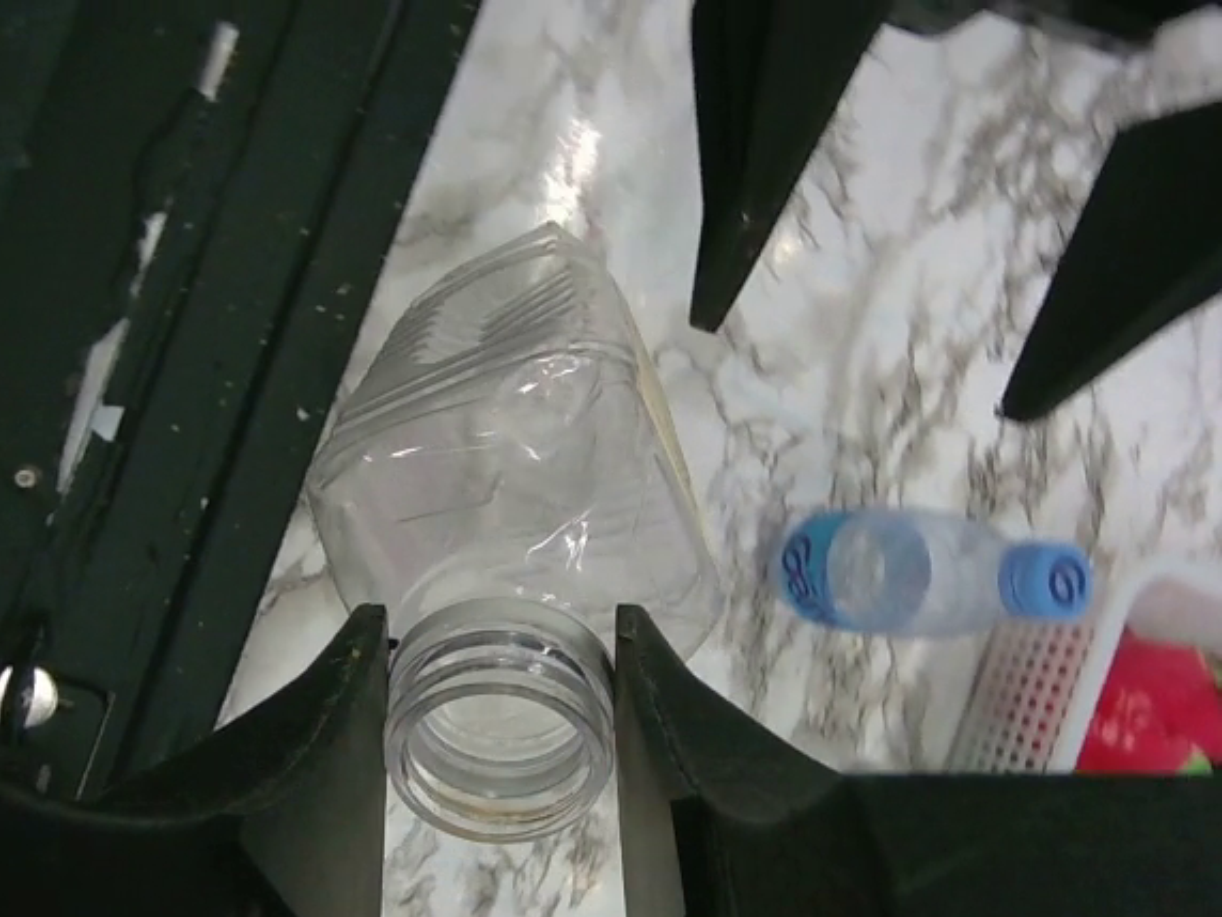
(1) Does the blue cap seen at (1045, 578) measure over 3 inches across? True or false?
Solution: false
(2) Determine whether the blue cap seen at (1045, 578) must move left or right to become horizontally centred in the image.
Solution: left
